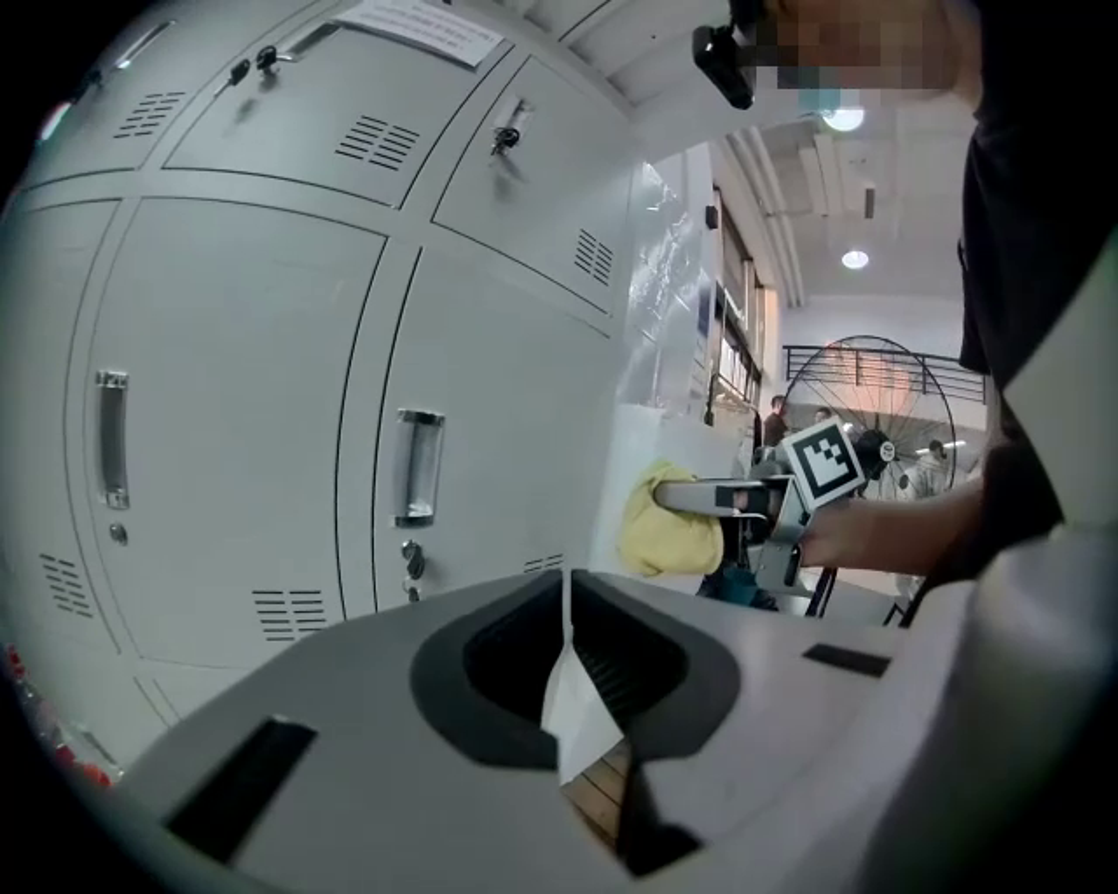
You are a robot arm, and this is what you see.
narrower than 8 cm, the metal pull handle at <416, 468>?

Yes.

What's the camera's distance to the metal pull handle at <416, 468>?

Around 22.3 cm.

